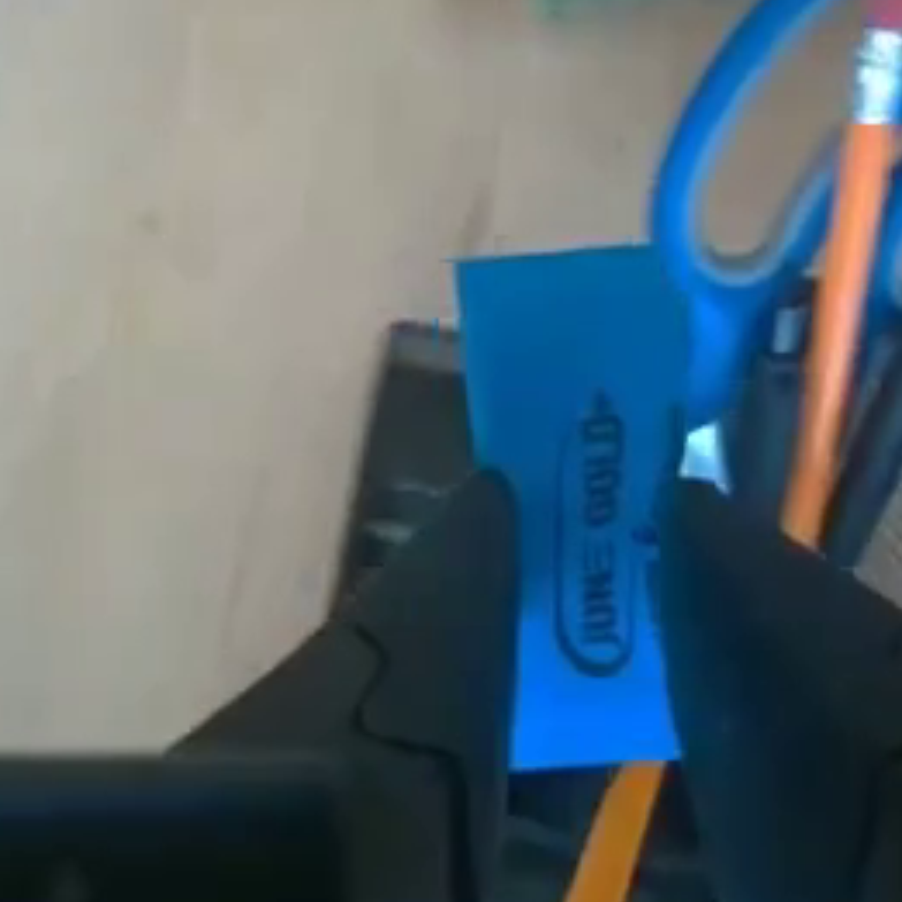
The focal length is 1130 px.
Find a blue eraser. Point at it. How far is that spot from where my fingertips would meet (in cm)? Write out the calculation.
Where the fingertips would meet: at (599, 553), depth ~ 10.9 cm
Blue eraser: at (575, 312), depth ~ 10.7 cm
Forward = object depth - fingertip depth = 10.7 - 10.9 = -0.2 cm
Right of the fingertips ~ -0.2 cm
Down from the fingertips ~ -2.3 cm
Distance = sqrt(forward**2 + right**2 + down**2) = sqrt((-0.2)**2 + (-0.2)**2 + (-2.3)**2) = 2.3 cm
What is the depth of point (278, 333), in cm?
30.1
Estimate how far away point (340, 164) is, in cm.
31.9
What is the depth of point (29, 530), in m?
0.279
